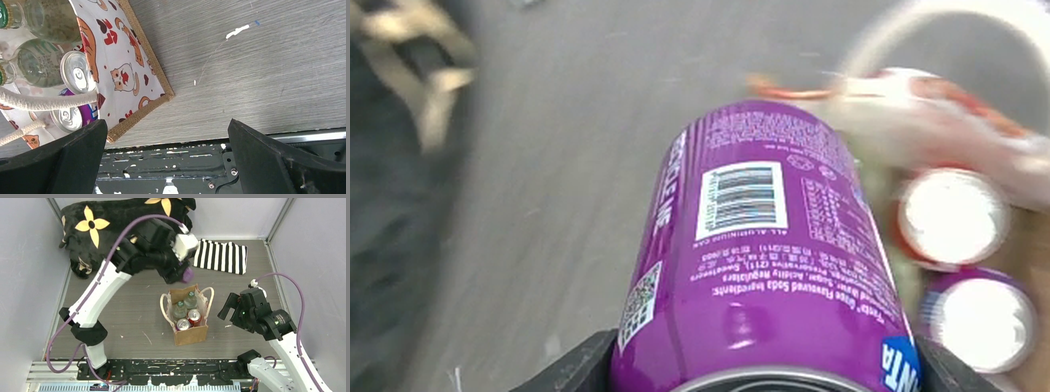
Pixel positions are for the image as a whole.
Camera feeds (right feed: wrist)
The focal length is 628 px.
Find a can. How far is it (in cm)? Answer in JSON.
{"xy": [768, 320], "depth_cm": 10.9}
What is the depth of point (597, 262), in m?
0.498
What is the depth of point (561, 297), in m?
0.503
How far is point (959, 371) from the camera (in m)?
0.117
